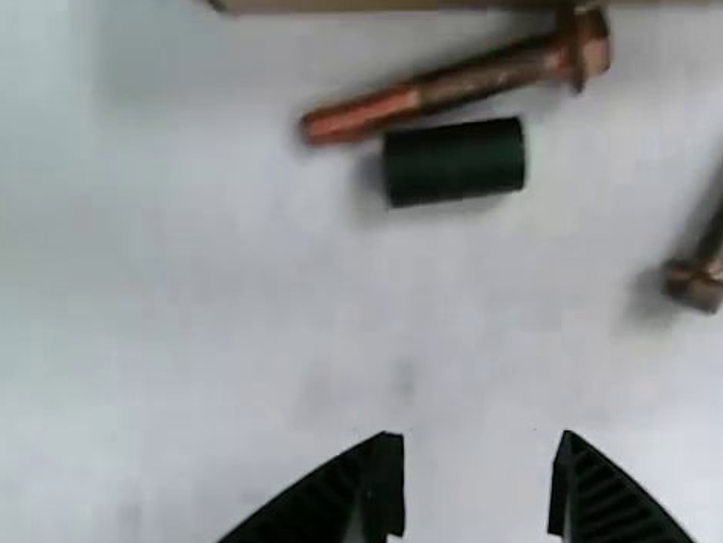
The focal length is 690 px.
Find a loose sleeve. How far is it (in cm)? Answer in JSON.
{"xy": [453, 159], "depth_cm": 17.2}
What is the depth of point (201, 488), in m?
0.20
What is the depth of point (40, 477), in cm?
19.5
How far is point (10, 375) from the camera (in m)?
0.19
